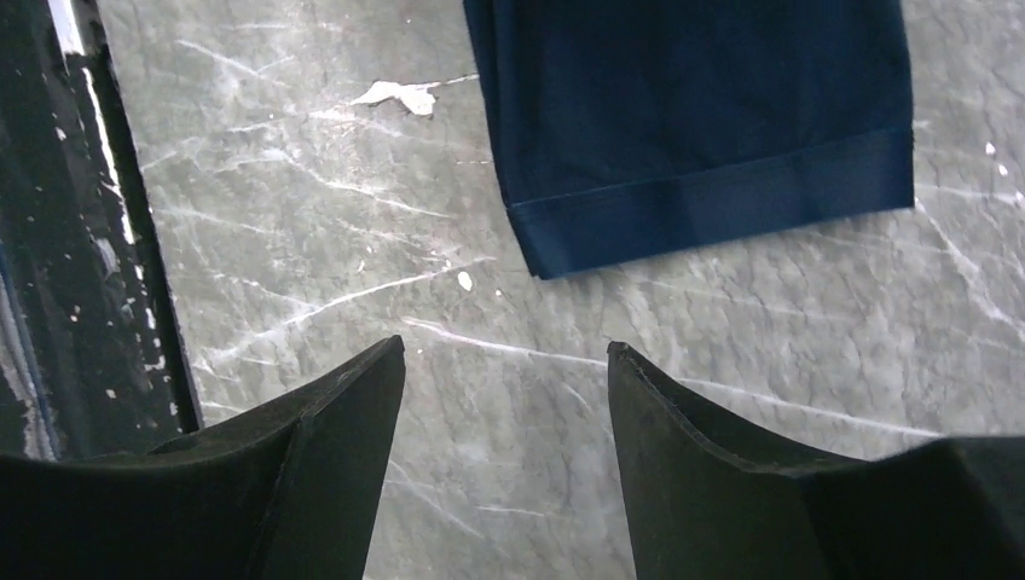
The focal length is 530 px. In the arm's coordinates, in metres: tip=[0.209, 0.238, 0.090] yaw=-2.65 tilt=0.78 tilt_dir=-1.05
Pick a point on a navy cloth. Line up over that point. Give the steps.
Navy cloth: pixel (699, 120)
Where the gripper would land: (515, 312)
Error right in the image ~ 0.074 m
Error up in the image ~ 0.079 m
Image right, in the arm's axes = (cos(yaw), sin(yaw)) = (cos(-2.65), sin(-2.65)) = (-0.882, -0.472)
Image up, in the arm's axes = (-sin(yaw), cos(yaw)) = (0.472, -0.882)
Move = error right * image right + error up * image up = 0.074 * (-0.882, -0.472) + 0.079 * (0.472, -0.882) = (-0.028, -0.105) m
Goal = tip + move = (0.209, 0.238) + (-0.028, -0.105) = (0.181, 0.133) m
Length of the move = sqrt((-0.028)**2 + (-0.105)**2) = 0.109 m
Lined up to begin with (within 0.02 m)? 0.109 >= 0.02, so no
